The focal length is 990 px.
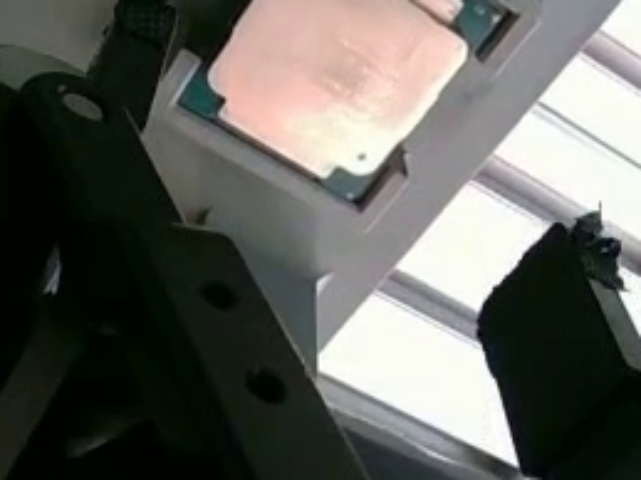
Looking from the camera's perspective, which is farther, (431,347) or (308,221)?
(431,347)

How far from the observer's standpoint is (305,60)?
0.657ft

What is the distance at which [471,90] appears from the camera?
0.220 metres

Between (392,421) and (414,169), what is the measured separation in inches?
3.54

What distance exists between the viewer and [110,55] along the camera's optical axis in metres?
0.126

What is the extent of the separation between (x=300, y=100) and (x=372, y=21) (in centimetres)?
2.2

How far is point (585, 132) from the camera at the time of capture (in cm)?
23.6

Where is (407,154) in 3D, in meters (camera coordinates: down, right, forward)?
(-0.020, 0.020, 0.228)

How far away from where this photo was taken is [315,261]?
0.244 metres

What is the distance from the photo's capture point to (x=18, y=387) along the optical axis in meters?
0.100

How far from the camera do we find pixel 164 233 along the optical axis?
0.092m

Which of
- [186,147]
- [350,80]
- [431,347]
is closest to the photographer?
[350,80]

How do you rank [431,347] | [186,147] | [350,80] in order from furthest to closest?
[431,347]
[186,147]
[350,80]

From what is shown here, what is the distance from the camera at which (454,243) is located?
252mm

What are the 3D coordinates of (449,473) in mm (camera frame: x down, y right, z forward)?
(21, 12, 90)

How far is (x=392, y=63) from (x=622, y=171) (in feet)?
0.245

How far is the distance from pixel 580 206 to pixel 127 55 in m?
0.150

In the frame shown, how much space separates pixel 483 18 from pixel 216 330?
0.136 meters

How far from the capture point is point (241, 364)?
0.261ft

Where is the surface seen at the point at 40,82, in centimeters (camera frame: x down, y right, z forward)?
(-1.8, -3.1, 10.9)

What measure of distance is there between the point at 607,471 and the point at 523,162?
0.442ft

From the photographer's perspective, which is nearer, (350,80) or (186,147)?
(350,80)
